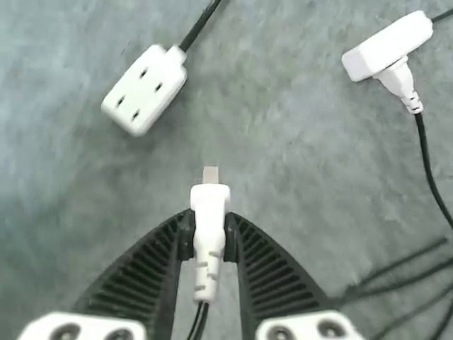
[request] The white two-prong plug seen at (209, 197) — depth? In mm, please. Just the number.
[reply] 128
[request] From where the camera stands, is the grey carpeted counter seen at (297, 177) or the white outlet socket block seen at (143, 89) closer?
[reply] white outlet socket block
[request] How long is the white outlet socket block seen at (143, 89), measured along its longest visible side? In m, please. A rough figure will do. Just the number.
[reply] 0.06
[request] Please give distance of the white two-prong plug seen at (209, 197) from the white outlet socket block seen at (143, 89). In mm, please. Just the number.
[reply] 100
